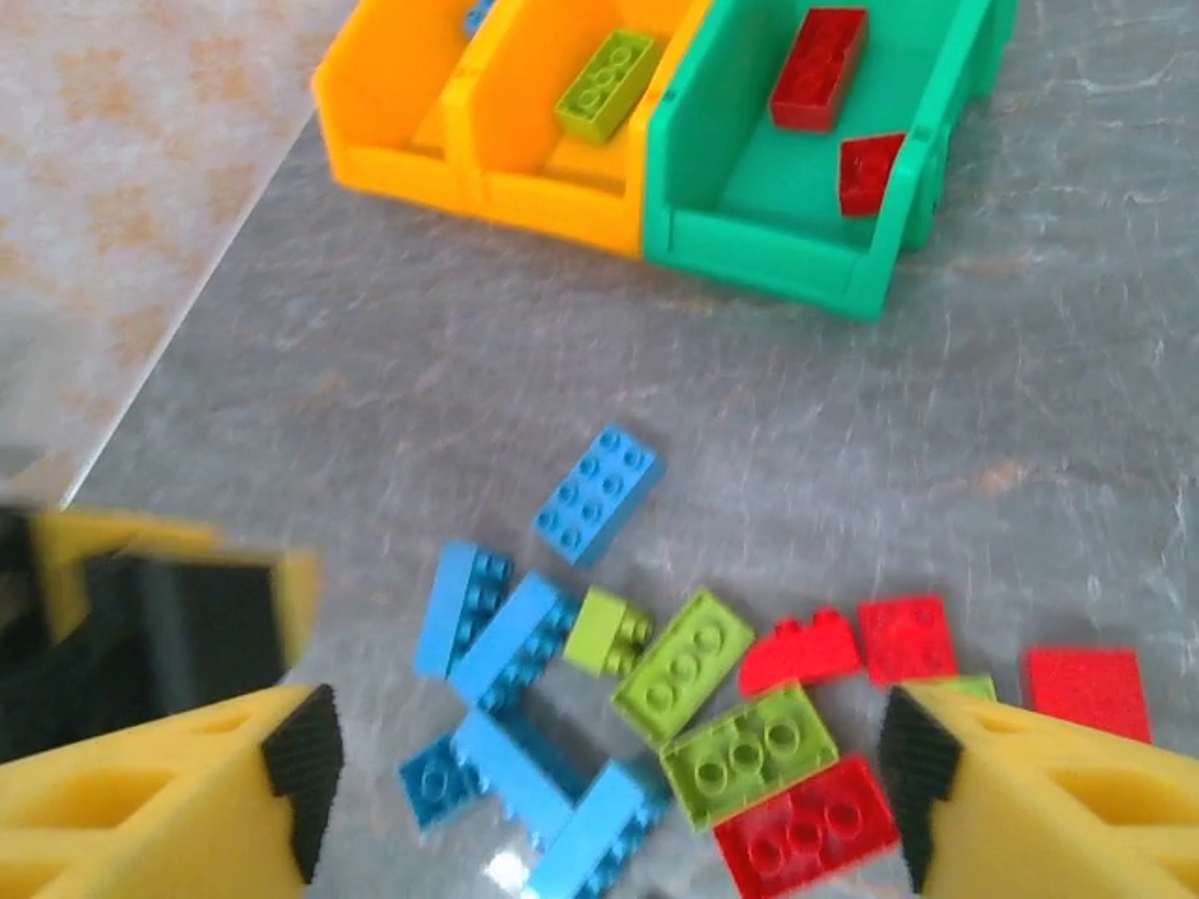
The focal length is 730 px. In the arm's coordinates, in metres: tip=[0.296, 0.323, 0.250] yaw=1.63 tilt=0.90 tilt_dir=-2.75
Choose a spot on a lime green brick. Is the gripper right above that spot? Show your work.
Lime green brick: pixel (609, 85)
Where the gripper would land: (823, 728)
Error right in the picture ≈ -0.082 m
Error up in the picture ≈ 0.351 m
Picture right, in the arm's axes = (cos(yaw), sin(yaw)) = (cos(1.63), sin(1.63)) = (-0.059, 0.998)
Picture up, in the arm's axes = (-sin(yaw), cos(yaw)) = (-0.998, -0.059)
Move = error right * picture right + error up * picture up = -0.082 * (-0.059, 0.998) + 0.351 * (-0.998, -0.059) = (-0.345, -0.103) m
Goal = tip + move = (0.296, 0.323) + (-0.345, -0.103) = (-0.049, 0.220) m
Distance to move = sqrt((-0.345)^2 + (-0.103)^2) = 0.360 m
Lined up (within 0.02 m)? 0.360 >= 0.02, so no
